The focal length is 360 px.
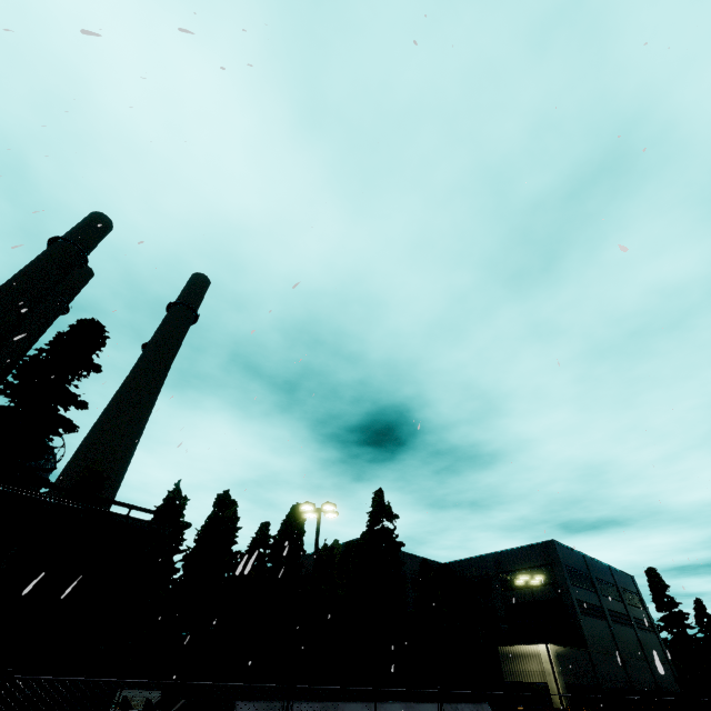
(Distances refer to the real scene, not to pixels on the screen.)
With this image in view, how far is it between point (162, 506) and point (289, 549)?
16.0m

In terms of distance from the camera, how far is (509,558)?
44219 mm

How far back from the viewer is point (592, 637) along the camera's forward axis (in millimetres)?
36750

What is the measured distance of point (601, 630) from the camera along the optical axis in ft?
127

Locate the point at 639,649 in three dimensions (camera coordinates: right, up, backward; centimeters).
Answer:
(3398, -3518, -4256)

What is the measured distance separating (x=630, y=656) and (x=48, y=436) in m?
59.8

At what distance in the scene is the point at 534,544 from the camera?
42750 millimetres

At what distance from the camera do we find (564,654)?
32.0m

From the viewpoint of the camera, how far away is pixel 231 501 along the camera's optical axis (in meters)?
37.2

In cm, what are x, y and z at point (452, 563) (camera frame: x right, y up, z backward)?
(1352, -2897, -4944)

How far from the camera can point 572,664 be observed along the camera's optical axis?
32.0 meters

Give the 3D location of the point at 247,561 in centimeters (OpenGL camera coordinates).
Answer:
(-1323, -2518, -4344)

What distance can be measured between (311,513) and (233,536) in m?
19.8

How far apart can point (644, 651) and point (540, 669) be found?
24091 millimetres

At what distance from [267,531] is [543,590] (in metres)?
33.6

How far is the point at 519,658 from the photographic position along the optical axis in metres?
32.1

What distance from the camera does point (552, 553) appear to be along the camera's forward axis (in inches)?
1604

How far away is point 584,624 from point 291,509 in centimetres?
3279

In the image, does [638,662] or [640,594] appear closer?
[638,662]
